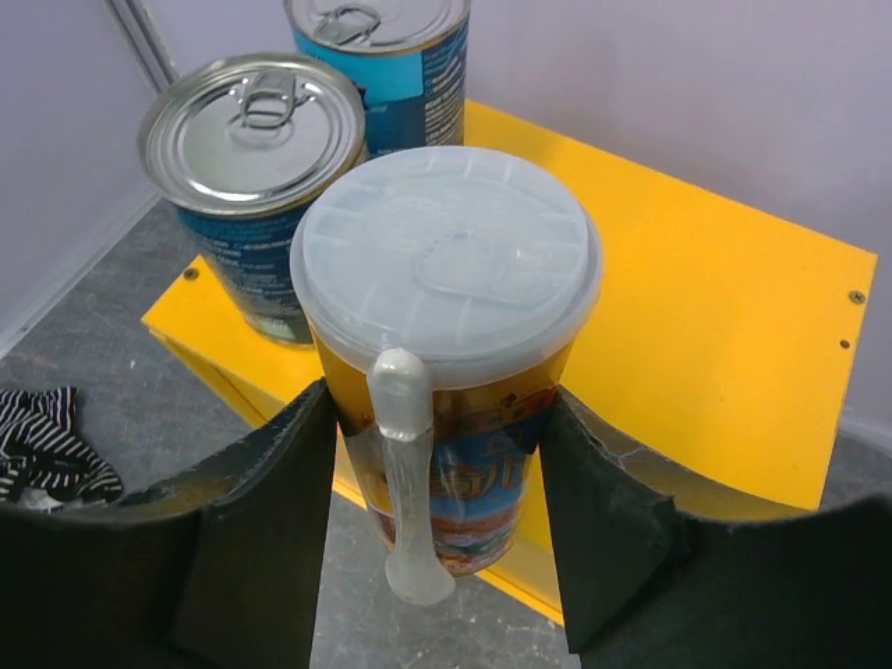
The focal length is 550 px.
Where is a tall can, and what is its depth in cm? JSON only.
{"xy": [243, 142], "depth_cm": 20.8}
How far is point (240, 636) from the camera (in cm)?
7.7
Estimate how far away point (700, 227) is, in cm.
32.1
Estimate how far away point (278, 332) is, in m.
0.269
